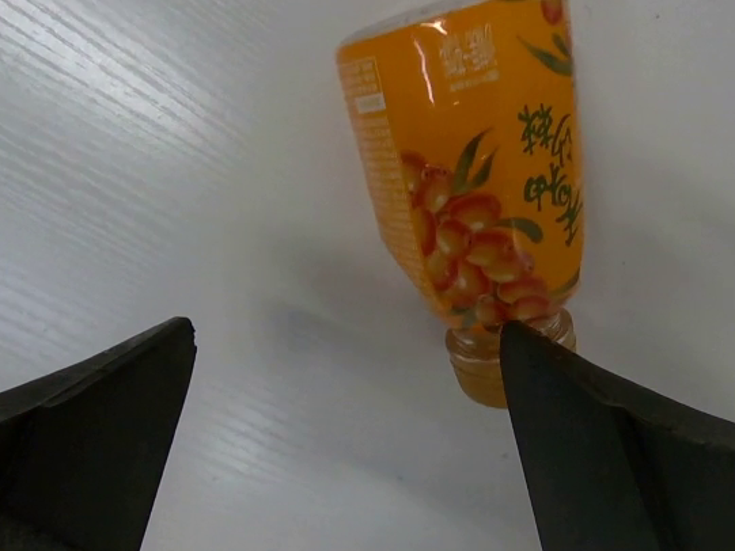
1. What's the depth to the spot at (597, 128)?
183 mm
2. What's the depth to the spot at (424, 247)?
136 mm
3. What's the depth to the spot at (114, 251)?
181 mm
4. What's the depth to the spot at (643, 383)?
209 mm
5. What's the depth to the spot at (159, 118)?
171 mm
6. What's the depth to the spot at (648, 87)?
181 mm
